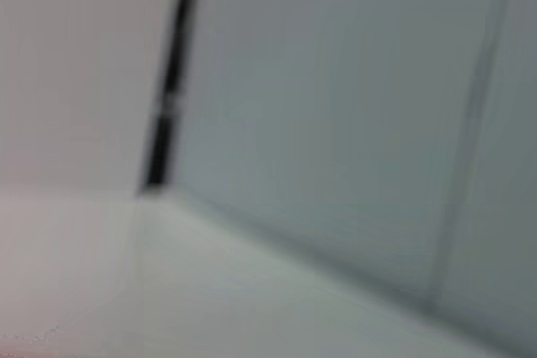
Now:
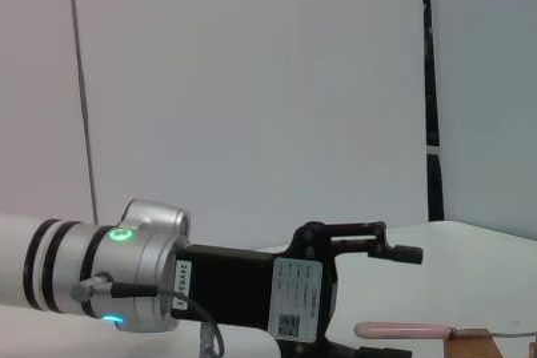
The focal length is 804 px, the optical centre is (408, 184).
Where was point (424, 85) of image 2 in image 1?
[161, 29]
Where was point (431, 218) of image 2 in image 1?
[139, 193]
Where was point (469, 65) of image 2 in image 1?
[220, 18]
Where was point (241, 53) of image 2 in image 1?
out of view
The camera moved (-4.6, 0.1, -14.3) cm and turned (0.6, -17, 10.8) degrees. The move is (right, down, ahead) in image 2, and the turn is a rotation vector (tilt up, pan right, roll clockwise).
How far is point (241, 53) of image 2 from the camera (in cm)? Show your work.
Same point in image 1: out of view, so can't triangulate
Depth by eye ≈ 92.2 cm
